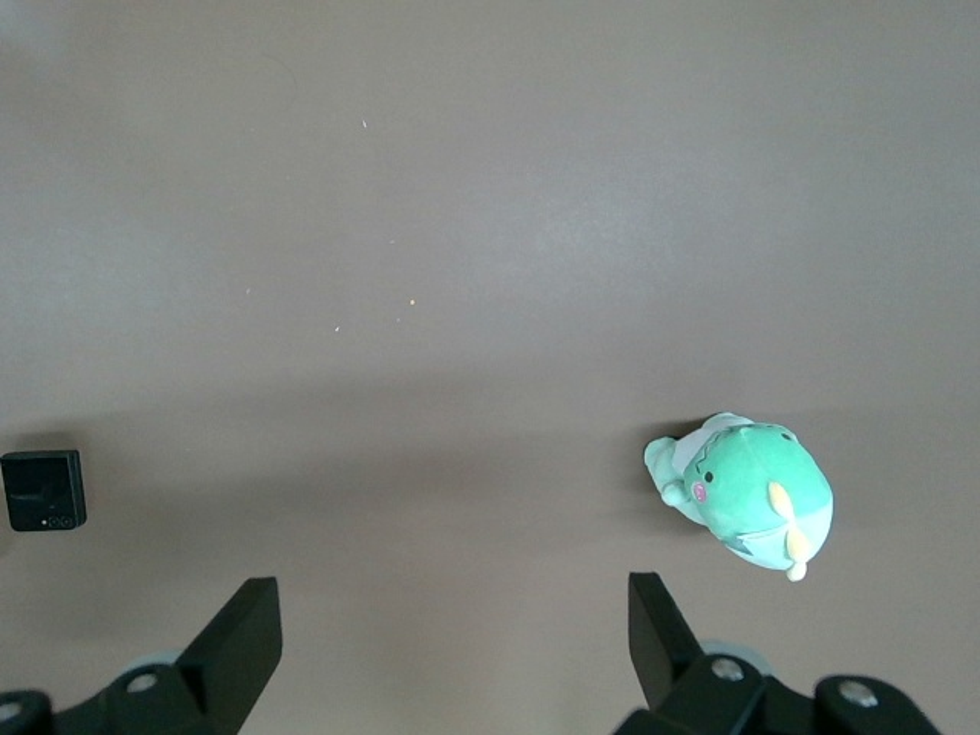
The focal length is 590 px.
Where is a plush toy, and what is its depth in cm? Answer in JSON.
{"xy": [740, 475], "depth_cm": 44.0}
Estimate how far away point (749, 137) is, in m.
0.57
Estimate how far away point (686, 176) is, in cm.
57.5
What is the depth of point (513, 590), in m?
0.64
